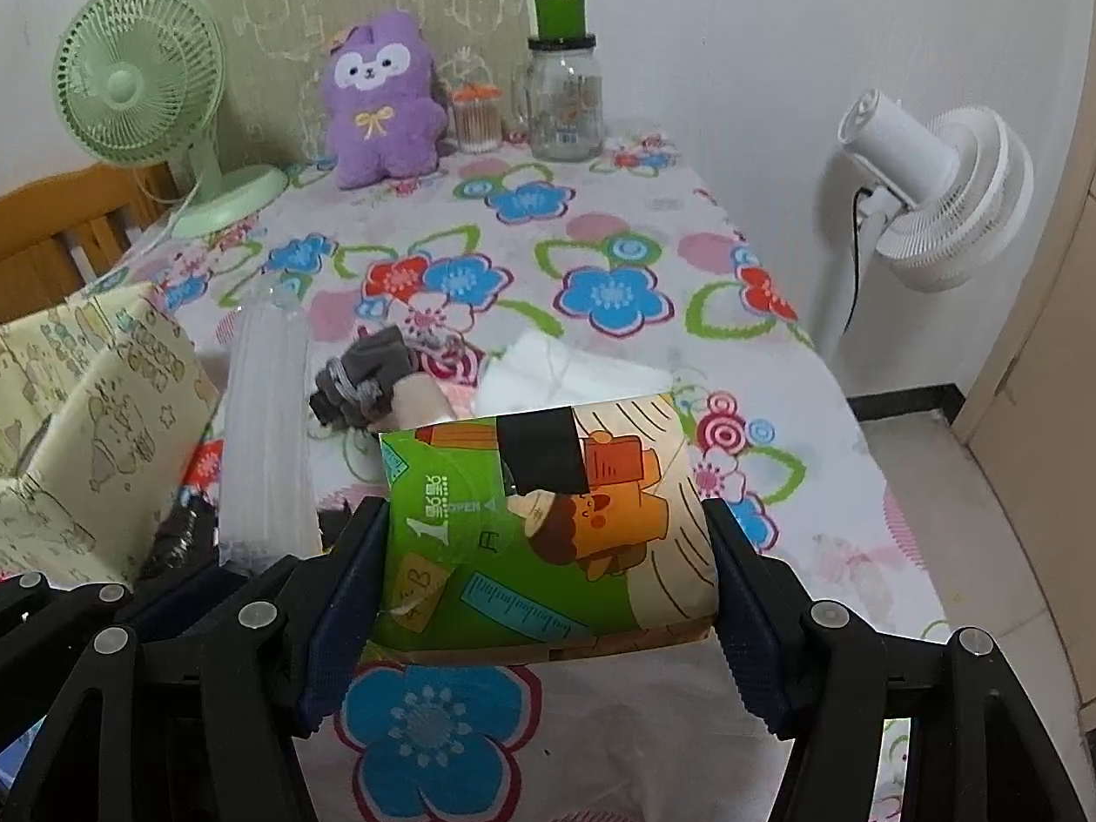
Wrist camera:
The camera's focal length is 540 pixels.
1. With an aperture of 0.033 meters, is the gripper too narrow for the black strip? (Y/N)
N.
2. In the image, should the jar move up or down to reach the black strip?
down
3. Along the camera's axes, how far is it from the white fan at (x=938, y=192) to the purple plush at (x=378, y=100) in each of left/right, up/down and forward/back? Answer in m. Count right and up and forward as positive.
[-0.686, 0.067, -0.005]
4. left or right: which way should the green fan at (x=139, y=88) move to be centred horizontally in the shot?
right
5. Which side of the green fan at (x=139, y=88) is the white folded cloth at (x=573, y=373) on in the image, left or right?
right
